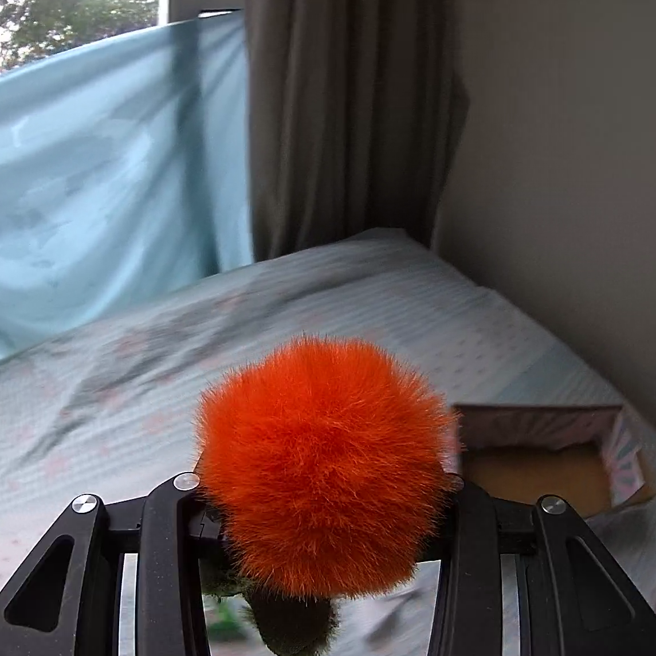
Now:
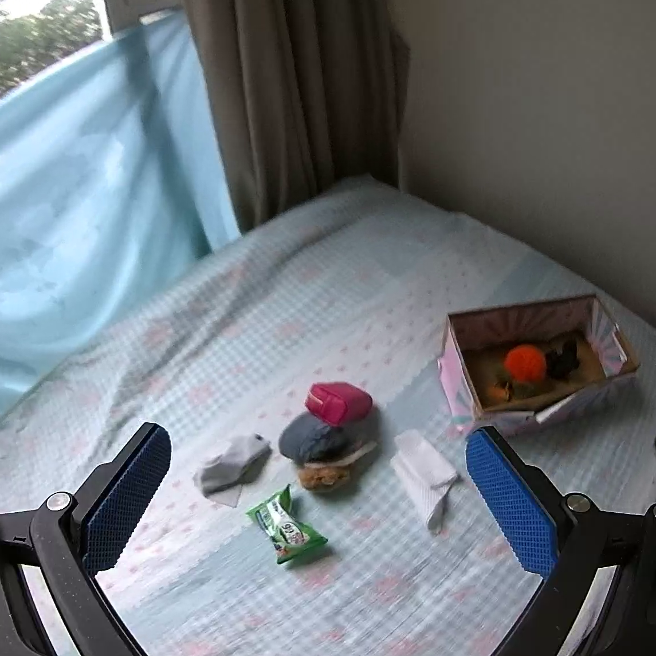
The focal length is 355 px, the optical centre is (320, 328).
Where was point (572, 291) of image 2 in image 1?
[595, 397]
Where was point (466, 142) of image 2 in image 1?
[511, 213]
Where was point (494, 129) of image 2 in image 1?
[544, 203]
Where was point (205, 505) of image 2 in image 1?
hidden
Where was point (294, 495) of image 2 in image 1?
hidden
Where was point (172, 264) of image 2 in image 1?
[175, 276]
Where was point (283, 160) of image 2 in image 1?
[313, 192]
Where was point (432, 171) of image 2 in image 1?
[470, 238]
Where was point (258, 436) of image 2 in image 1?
hidden
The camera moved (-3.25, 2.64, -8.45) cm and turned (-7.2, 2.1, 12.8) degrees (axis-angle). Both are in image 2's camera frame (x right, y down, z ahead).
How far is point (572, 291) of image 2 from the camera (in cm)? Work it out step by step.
Same point in image 1: (595, 397)
Lens distortion: too large to triangulate
Estimated depth ~ 65.5 cm
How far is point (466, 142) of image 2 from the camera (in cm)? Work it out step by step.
Same point in image 1: (511, 213)
Lens distortion: too large to triangulate
Estimated depth ~ 84.5 cm
